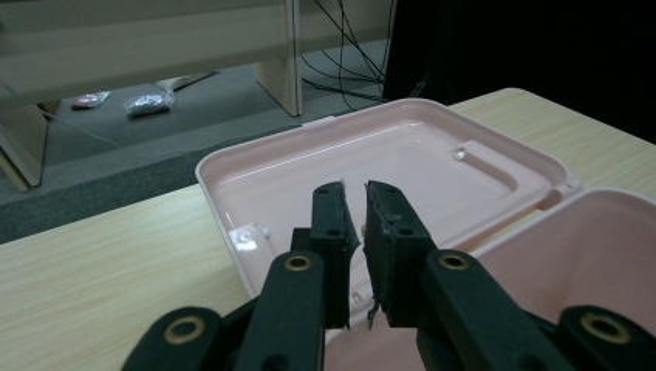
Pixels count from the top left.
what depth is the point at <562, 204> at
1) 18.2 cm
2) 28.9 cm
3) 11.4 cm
1
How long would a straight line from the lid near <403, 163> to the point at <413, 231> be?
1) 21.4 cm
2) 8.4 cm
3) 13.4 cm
1
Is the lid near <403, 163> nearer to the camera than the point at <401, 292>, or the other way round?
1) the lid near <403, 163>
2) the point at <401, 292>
2
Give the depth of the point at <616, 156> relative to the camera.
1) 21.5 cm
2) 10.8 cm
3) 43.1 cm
3
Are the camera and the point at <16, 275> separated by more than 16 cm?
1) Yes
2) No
1
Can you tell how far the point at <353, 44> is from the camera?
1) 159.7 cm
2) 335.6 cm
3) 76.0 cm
1
